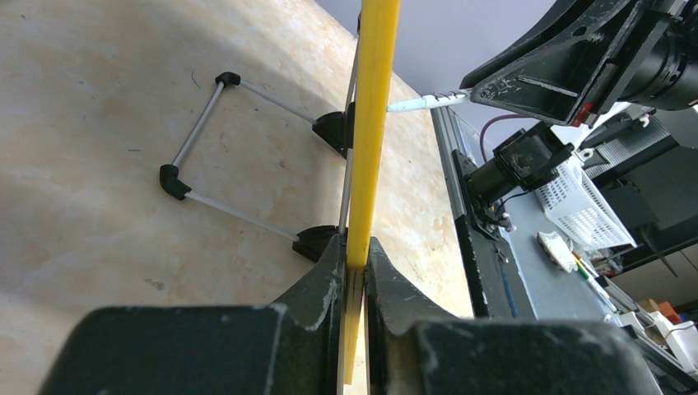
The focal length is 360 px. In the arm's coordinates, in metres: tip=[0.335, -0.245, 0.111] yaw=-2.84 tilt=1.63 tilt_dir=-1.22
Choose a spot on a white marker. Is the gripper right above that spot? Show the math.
White marker: pixel (432, 100)
Going straight down, the gripper lands at: (248, 329)
Error right in the image ≈ 0.055 m
Error up in the image ≈ 0.144 m
Image right, in the arm's axes = (cos(yaw), sin(yaw)) = (cos(-2.84), sin(-2.84)) = (-0.955, -0.297)
Image up, in the arm's axes = (-sin(yaw), cos(yaw)) = (0.297, -0.955)
Move = error right × image right + error up × image up = 0.055 × (-0.955, -0.297) + 0.144 × (0.297, -0.955) = (-0.010, -0.154) m
Target = tip + move = (0.335, -0.245) + (-0.010, -0.154) = (0.325, -0.399) m
Length of the move = √((-0.010)² + (-0.154)²) = 0.154 m
Lined up (within 0.02 m)? 0.154 ≥ 0.02, so no
